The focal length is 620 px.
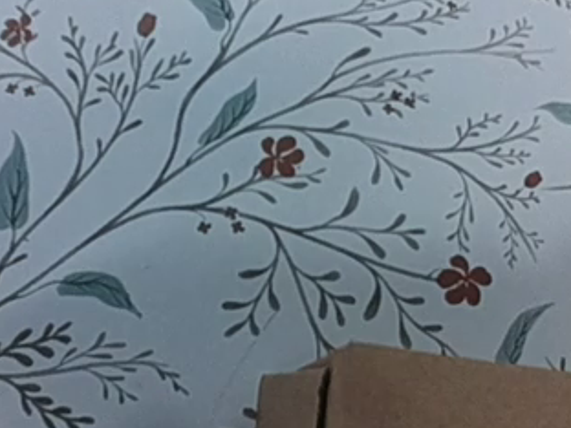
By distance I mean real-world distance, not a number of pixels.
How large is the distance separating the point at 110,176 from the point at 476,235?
0.405 ft

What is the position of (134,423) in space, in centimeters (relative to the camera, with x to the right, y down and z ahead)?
(-4.6, 6.3, 17.7)

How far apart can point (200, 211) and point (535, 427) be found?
0.421 ft

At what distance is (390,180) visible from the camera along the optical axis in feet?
0.679

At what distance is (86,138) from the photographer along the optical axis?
0.196 m

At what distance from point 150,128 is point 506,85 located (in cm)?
13.1

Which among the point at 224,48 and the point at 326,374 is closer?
the point at 326,374

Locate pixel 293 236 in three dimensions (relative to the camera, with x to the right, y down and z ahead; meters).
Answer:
(0.003, 0.007, 0.198)

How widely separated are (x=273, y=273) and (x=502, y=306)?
0.079 meters

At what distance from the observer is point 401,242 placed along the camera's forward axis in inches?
7.96

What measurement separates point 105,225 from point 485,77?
146mm

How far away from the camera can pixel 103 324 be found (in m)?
0.183

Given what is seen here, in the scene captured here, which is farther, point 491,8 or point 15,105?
point 491,8

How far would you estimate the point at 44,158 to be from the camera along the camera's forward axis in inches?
7.57

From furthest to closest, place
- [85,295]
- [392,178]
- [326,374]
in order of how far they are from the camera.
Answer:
1. [392,178]
2. [85,295]
3. [326,374]

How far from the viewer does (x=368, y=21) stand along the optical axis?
0.220 m

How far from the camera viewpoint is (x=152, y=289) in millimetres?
188

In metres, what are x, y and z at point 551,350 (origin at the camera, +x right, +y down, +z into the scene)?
(0.093, 0.048, 0.201)

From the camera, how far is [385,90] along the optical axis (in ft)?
0.703

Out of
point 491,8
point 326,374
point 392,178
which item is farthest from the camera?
point 491,8

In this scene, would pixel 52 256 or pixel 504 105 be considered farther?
pixel 504 105

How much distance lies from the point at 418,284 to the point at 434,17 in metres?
0.102

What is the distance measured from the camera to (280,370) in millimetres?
187
